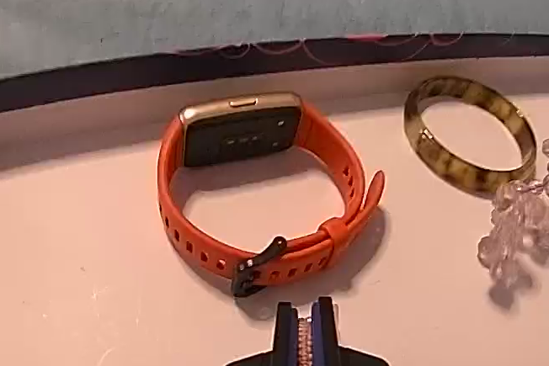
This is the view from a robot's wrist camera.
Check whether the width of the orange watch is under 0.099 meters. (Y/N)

Y

